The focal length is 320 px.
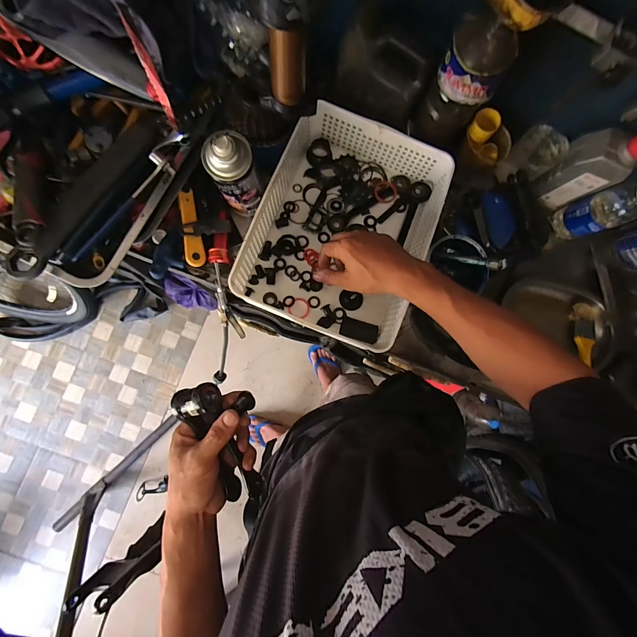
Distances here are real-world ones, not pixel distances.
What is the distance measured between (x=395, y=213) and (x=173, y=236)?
376mm

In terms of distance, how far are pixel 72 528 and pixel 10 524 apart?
23.1 centimetres

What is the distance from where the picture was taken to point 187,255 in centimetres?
50.7

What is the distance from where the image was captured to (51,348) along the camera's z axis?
1290 millimetres

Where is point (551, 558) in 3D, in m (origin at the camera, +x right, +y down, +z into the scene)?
(0.130, 0.134, 0.180)

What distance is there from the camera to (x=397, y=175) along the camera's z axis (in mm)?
564

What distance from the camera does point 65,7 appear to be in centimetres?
38.2

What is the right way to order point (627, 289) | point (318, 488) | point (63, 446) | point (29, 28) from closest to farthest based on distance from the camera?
1. point (318, 488)
2. point (29, 28)
3. point (627, 289)
4. point (63, 446)

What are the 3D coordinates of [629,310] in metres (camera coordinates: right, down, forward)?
(0.588, -0.014, 0.611)

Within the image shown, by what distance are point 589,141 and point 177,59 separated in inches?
23.72

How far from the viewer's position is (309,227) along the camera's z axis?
1.747ft

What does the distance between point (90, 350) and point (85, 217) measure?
1094 millimetres

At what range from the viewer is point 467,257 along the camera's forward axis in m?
0.51

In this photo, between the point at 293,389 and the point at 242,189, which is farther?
the point at 293,389

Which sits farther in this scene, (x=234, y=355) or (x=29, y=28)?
(x=234, y=355)

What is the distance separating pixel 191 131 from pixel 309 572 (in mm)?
553

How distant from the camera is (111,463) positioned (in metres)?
1.28

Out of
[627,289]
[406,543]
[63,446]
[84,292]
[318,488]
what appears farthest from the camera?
[63,446]

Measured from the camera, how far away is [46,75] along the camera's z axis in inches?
16.58

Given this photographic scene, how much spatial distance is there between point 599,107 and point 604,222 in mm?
183

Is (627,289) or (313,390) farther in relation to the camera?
(313,390)

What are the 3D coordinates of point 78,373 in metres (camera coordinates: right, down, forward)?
(-0.963, 0.222, 1.298)

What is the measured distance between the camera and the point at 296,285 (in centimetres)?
52.6
